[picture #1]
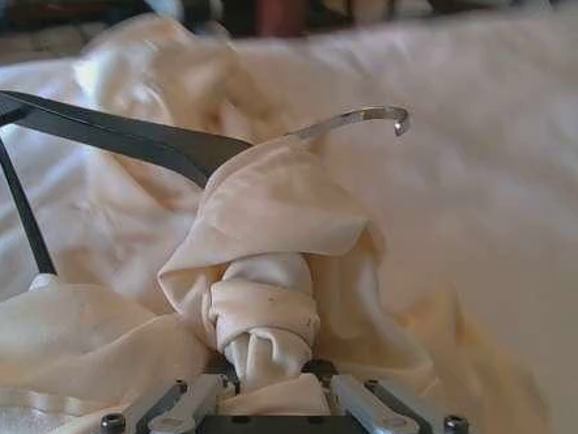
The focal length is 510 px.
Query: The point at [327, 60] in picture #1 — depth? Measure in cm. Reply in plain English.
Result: 76.7 cm from the camera.
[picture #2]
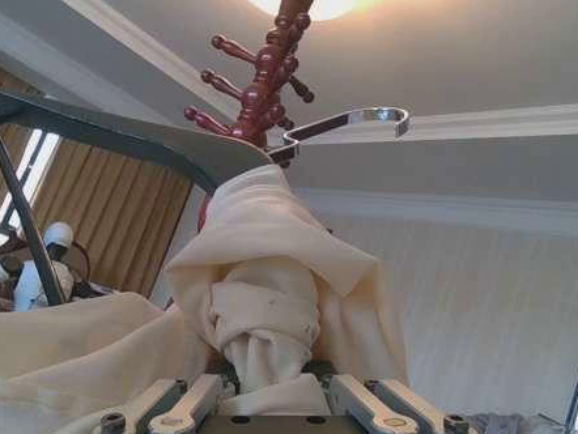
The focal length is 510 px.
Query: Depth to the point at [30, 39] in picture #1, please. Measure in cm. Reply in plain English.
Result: It's 344.0 cm away.
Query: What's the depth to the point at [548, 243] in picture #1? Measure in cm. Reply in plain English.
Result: The depth is 39.9 cm.
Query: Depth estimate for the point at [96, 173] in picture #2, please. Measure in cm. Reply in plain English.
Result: The point at [96, 173] in picture #2 sits about 505.0 cm away.
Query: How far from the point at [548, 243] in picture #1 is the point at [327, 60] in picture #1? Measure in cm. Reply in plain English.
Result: Close to 46.4 cm.
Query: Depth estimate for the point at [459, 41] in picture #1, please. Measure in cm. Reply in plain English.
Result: Somewhere near 85.2 cm.
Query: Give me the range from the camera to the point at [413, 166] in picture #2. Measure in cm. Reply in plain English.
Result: 397.8 cm or so.
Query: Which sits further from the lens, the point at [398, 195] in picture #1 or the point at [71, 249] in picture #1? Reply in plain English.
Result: It would be the point at [398, 195] in picture #1.
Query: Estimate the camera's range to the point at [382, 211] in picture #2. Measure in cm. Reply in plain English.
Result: 481.2 cm, roughly.
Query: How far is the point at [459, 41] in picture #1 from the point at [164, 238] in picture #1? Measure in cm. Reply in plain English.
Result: They're about 66.1 cm apart.
